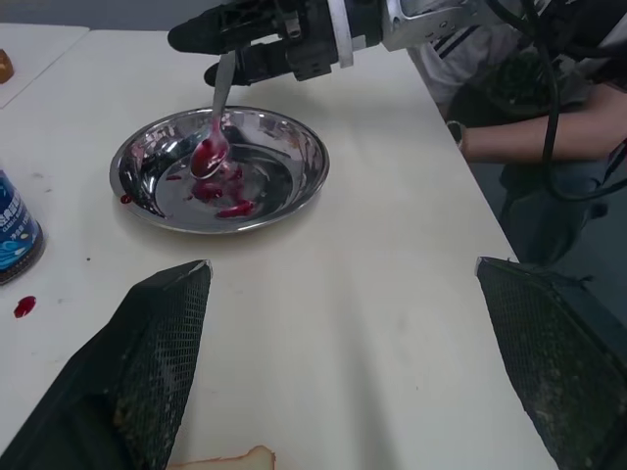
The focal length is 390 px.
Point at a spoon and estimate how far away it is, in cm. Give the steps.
Position in the image: (215, 137)
Edge pixels: (202, 179), (235, 68)
Size in the image = √((235 - 202)² + (179 - 68)²) = 116 px
True size ≈ 8.8 cm
Distance = focal length · true size / size in the image = 390 · 8.8 / 116 = 29.6 cm
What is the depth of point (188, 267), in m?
0.089
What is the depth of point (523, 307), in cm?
7.9
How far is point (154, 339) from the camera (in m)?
0.067
